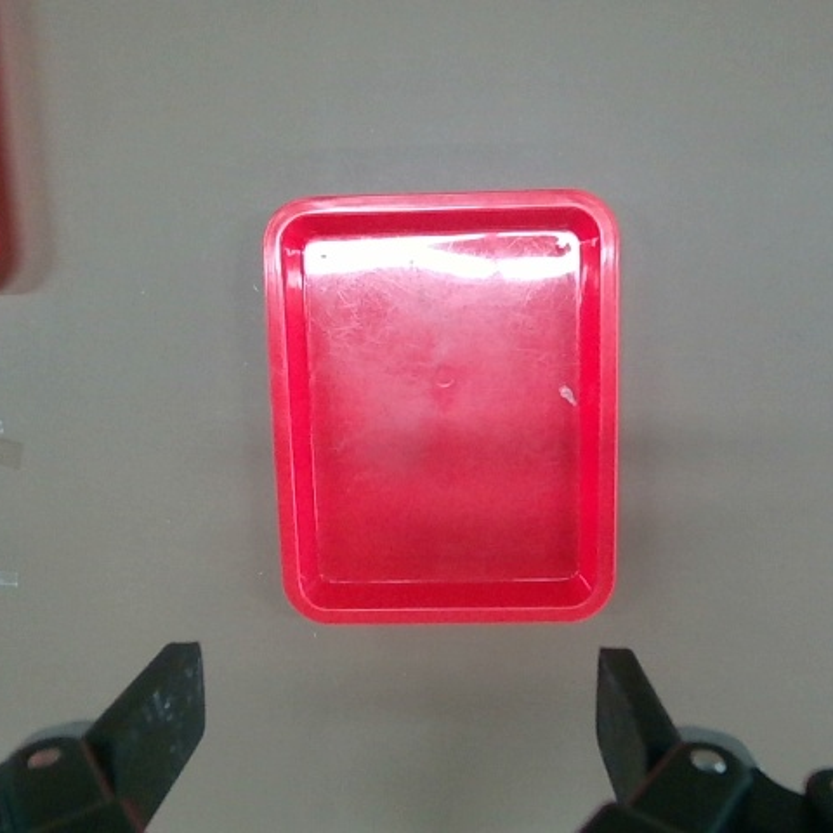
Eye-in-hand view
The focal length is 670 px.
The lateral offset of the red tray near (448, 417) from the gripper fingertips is 1.1cm right.
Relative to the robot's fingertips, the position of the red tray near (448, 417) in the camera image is higher.
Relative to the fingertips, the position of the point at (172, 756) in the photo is lower.
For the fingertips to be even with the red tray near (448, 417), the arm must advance 38.5cm.
